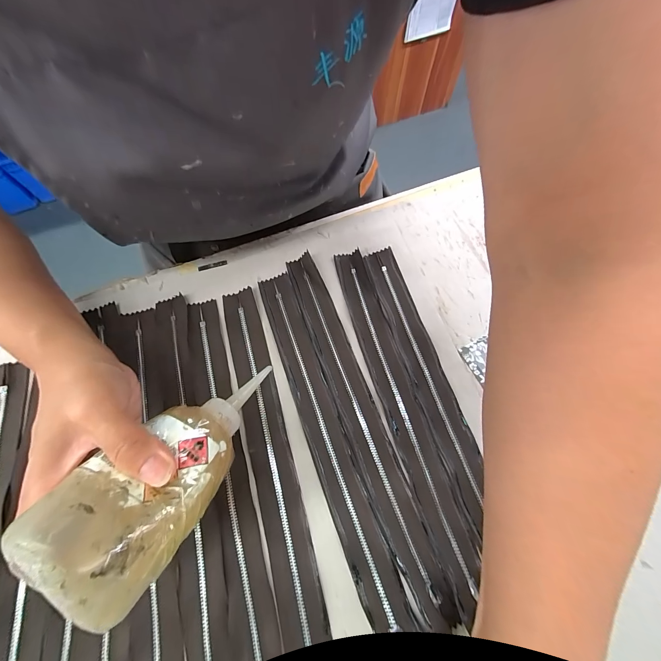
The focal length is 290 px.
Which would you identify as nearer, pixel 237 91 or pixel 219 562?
pixel 237 91

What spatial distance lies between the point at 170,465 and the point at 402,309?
0.23m

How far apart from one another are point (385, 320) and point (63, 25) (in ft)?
0.84

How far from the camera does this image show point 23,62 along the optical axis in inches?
5.21

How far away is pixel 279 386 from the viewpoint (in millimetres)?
260

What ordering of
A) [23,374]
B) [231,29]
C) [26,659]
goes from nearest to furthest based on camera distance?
[231,29]
[26,659]
[23,374]

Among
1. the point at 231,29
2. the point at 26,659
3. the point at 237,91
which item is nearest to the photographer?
the point at 231,29

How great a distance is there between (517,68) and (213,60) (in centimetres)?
13.1

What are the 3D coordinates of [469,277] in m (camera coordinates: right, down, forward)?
(0.145, -0.055, 0.304)

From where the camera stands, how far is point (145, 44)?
12.6 centimetres

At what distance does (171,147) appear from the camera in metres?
0.17

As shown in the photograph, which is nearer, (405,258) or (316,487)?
(316,487)

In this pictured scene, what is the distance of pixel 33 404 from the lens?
0.25 meters

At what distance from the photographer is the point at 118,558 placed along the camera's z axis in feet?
0.42

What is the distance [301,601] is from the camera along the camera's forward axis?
0.667 feet

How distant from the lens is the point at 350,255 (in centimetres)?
30.7

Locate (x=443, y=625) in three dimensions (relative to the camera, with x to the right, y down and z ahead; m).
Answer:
(0.075, 0.196, 0.193)

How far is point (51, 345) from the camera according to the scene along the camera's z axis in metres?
0.18

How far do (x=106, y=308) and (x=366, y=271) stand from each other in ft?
0.83

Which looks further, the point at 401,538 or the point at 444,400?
the point at 444,400

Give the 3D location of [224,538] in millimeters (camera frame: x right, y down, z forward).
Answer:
(-79, 154, 216)

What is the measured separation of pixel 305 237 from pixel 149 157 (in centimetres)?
16.3

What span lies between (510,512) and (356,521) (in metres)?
0.12
